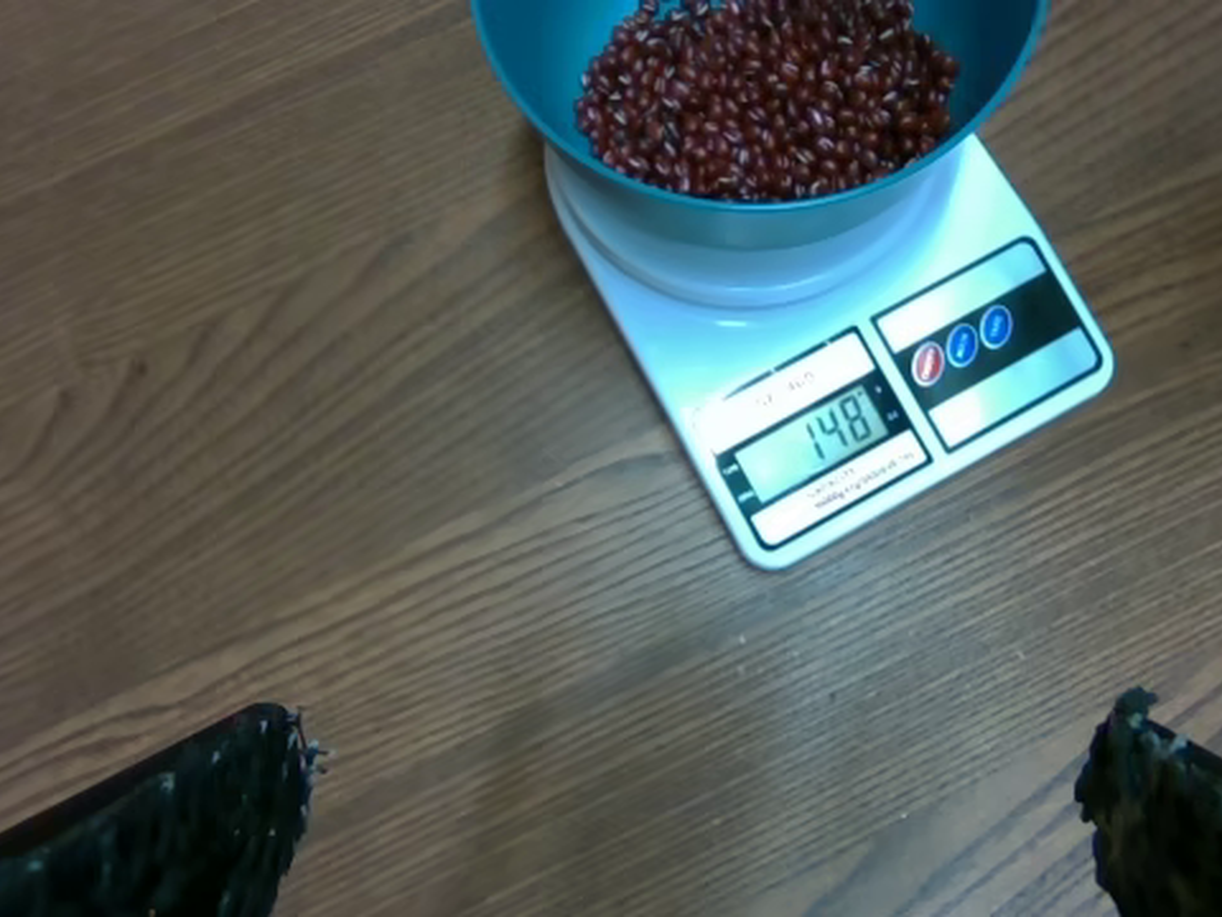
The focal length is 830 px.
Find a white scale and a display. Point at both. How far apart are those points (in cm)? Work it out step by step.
White scale: at (861, 355), depth ≈ 29.5 cm
Display: at (838, 429), depth ≈ 29.2 cm
Gap in the image plane ≈ 2.8 cm
Depth gap = 29.5 - 29.2 = 0.3 cm
Distance = √(gap in the image plane² + depth gap²) = √(2.8² + 0.3²) = 2.8 cm
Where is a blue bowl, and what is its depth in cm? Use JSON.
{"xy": [543, 36], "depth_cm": 26.7}
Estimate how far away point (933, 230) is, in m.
0.300
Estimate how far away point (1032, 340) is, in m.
0.298
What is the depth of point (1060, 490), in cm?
30.2
